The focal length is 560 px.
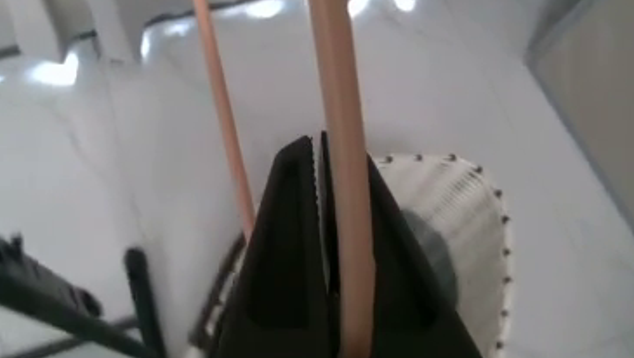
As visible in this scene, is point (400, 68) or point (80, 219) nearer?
point (80, 219)

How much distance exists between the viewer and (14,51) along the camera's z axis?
3.651 ft

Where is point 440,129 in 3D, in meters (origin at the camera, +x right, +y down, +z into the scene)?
(0.259, -0.107, 1.218)

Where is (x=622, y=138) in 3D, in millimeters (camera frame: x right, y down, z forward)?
(603, -82, 1153)

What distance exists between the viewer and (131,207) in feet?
3.485

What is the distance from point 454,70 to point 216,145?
0.558 metres

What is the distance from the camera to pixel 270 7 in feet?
4.118

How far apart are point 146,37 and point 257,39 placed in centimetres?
24.3

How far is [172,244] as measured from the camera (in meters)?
1.047

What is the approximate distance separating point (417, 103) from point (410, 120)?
4.6 cm

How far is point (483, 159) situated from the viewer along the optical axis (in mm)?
1205

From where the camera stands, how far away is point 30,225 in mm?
1023

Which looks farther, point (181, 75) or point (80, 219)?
point (181, 75)

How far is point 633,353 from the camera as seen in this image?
1.089 m

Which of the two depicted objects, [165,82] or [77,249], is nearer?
[77,249]

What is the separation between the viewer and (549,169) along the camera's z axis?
1216 millimetres

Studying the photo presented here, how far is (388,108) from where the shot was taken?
1218mm

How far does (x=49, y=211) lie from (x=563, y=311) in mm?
1001

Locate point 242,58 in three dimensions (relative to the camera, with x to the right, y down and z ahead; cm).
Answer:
(-16.6, -26.5, 121.0)

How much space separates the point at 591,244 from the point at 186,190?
81.4 cm

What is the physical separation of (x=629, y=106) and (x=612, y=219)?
0.761ft
